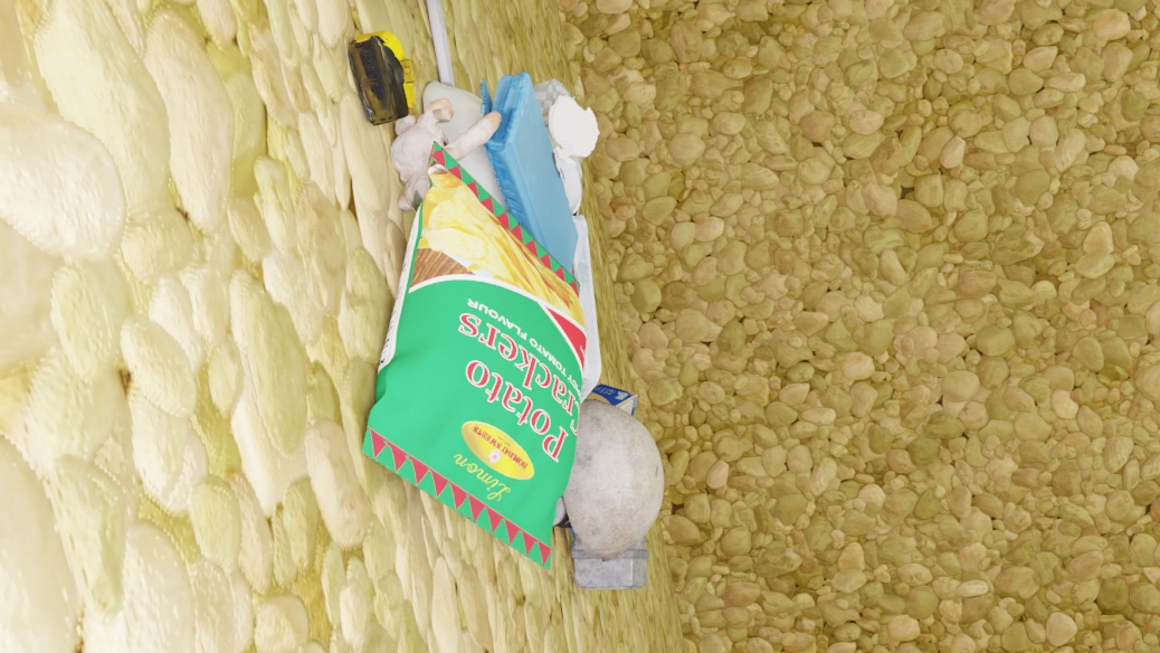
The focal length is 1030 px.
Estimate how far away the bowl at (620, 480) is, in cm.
113.5
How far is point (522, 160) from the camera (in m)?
0.951
